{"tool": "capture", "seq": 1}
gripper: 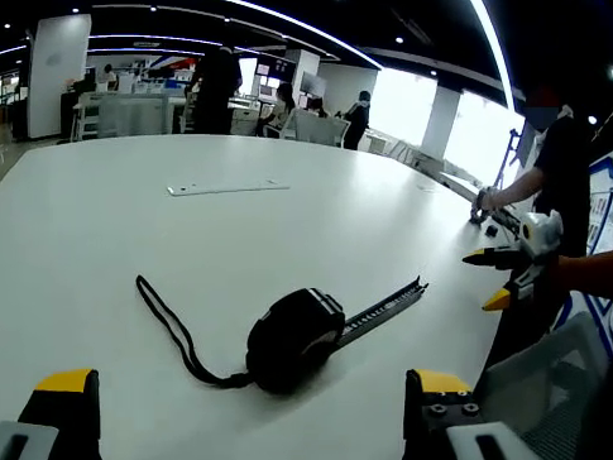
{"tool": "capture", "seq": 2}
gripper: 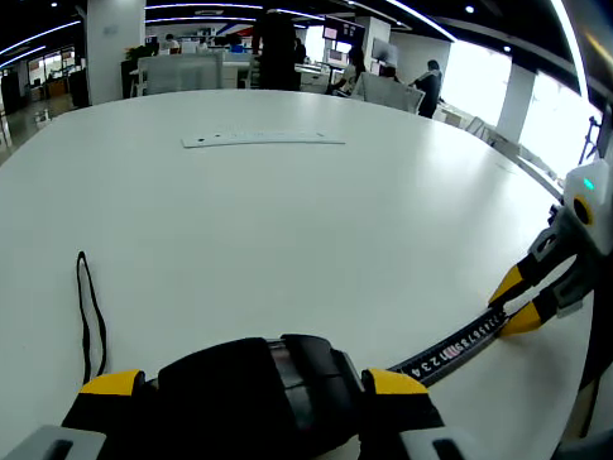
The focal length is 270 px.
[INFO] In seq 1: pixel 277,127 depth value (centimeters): 336
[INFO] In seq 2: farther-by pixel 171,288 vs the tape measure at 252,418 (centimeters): 11
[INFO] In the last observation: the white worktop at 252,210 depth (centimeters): 27
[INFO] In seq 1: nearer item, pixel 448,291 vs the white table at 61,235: white table at 61,235
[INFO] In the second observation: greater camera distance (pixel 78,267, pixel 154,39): pixel 154,39
